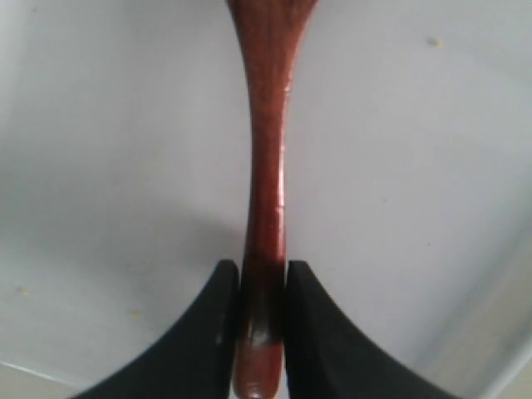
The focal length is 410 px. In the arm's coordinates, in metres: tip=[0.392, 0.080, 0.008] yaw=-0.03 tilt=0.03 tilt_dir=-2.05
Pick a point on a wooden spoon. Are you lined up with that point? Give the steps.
Wooden spoon: pixel (270, 25)
Spot straight below the gripper: (262, 291)
Gap right in the image ~ 0.000 m
Gap up in the image ~ 0.073 m
Image right, in the arm's axes = (cos(yaw), sin(yaw)) = (cos(-0.03), sin(-0.03)) = (1.000, -0.030)
Image up, in the arm's axes = (-sin(yaw), cos(yaw)) = (0.030, 1.000)
Move = gap right * image right + gap up * image up = 0.000 * (1.000, -0.030) + 0.073 * (0.030, 1.000) = (0.002, 0.073) m
New position = tip + move = (0.392, 0.080) + (0.002, 0.073) = (0.394, 0.153) m
Length of the move = sqrt(0.002**2 + 0.073**2) = 0.073 m
Lined up (within 0.02 m)? 0.073 >= 0.02, so no
